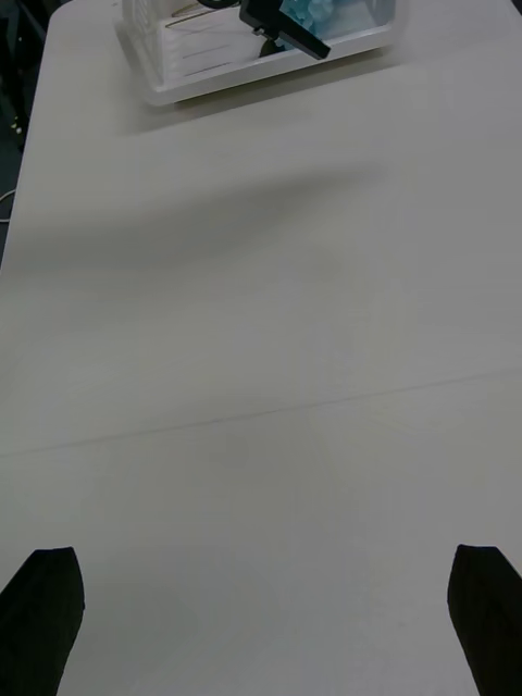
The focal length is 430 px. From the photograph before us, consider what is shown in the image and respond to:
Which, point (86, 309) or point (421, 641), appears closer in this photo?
point (421, 641)

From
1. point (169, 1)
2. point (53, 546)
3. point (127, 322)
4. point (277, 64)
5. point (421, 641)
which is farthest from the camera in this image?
point (169, 1)

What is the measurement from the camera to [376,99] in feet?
1.814

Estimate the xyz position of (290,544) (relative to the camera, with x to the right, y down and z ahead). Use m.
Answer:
(0.029, 0.158, 0.345)

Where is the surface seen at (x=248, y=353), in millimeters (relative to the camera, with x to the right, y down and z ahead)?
(-7, 5, 428)

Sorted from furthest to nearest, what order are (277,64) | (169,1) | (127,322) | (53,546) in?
(169,1) > (277,64) > (127,322) > (53,546)

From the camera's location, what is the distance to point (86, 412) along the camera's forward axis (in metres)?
0.433

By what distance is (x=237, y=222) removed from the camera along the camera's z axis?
505 mm

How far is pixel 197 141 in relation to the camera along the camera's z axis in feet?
1.912

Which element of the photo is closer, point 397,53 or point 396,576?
point 396,576

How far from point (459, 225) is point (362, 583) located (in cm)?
35.8

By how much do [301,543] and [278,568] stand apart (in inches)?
1.04

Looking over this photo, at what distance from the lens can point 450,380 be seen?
37.9cm

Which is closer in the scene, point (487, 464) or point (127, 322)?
point (487, 464)

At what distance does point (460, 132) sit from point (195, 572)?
55.2cm

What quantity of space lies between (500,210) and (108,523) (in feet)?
1.631

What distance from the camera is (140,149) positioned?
1.964 ft

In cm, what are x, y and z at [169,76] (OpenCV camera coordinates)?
(-13.1, -41.4, 64.2)

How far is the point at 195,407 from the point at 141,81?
1.485ft

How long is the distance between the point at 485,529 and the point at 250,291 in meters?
0.301

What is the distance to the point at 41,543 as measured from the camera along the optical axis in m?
0.384

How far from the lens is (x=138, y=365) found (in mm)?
445

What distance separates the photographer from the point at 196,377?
16.80 inches
